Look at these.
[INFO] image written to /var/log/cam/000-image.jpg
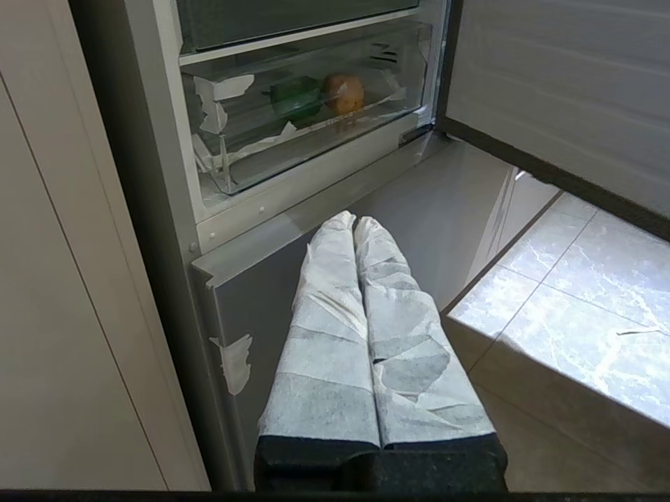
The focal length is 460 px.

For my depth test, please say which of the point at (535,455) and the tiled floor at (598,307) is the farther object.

the tiled floor at (598,307)

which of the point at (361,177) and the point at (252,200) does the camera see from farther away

the point at (361,177)

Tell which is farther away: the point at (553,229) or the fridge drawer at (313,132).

the point at (553,229)

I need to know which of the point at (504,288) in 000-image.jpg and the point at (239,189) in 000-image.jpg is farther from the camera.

the point at (504,288) in 000-image.jpg

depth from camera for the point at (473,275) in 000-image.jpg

about 1.70 metres

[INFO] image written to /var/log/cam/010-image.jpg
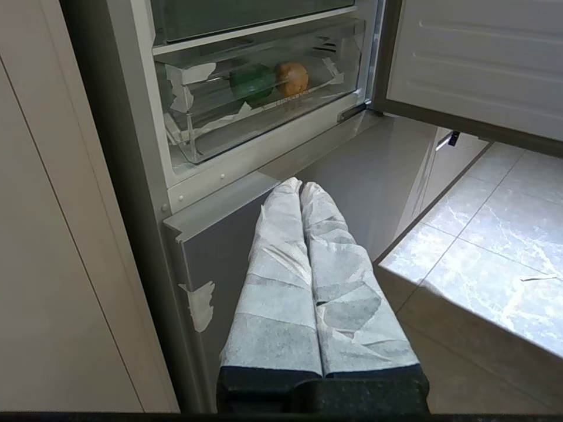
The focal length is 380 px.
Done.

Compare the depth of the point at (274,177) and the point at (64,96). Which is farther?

the point at (274,177)

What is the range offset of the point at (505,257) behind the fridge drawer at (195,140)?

about 1.06 metres

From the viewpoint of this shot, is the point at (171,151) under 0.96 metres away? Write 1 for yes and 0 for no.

1

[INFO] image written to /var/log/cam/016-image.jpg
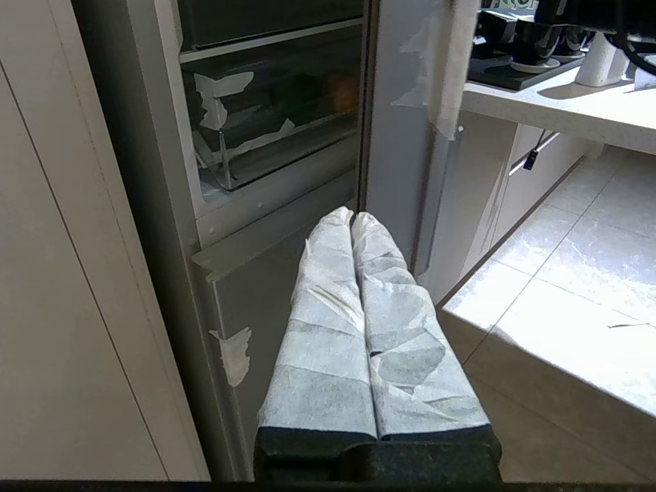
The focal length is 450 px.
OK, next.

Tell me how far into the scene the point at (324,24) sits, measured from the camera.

about 0.57 metres

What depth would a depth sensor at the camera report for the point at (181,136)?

about 0.48 metres

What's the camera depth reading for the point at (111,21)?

about 0.40 metres

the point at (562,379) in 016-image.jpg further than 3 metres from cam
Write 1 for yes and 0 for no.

0

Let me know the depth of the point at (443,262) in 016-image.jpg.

about 1.44 metres

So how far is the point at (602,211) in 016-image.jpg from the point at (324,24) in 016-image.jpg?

about 1.88 metres

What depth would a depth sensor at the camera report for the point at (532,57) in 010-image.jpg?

about 0.62 metres

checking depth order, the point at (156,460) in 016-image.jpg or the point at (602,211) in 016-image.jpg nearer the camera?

the point at (156,460) in 016-image.jpg

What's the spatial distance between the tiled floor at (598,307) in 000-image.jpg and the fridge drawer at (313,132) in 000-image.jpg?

about 1.40 metres

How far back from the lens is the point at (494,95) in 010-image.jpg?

about 0.68 metres

